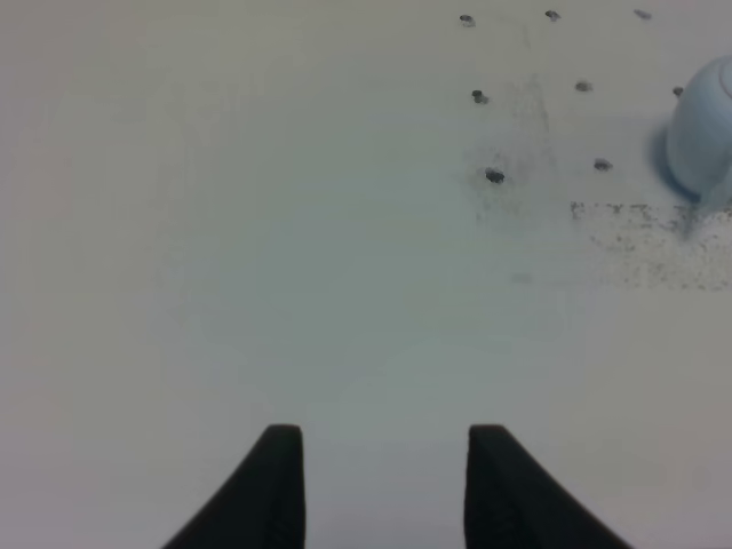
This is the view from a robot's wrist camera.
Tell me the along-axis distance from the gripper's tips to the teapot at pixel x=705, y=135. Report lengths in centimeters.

28.9cm ahead.

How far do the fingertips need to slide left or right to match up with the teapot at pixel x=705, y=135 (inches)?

It comes to 7.3in to the right.

